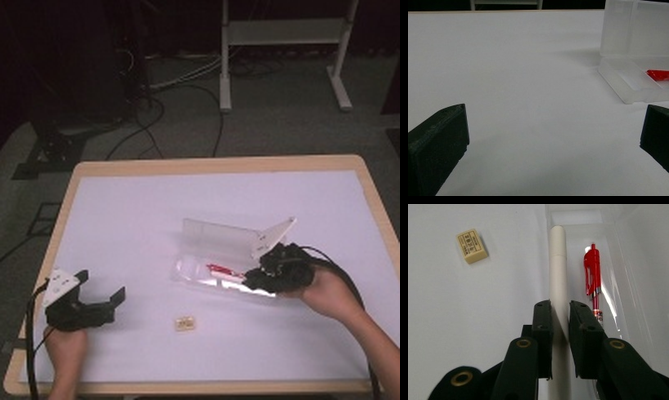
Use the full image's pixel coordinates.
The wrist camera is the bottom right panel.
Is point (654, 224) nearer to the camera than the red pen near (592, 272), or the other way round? the red pen near (592, 272)
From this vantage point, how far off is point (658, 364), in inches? roughly 6.1 in
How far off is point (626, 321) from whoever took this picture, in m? roughly 0.168 m
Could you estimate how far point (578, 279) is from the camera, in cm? roughly 18.5 cm
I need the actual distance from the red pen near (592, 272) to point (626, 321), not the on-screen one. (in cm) roughly 5.8 cm
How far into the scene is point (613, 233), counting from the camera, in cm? roughly 20.3 cm
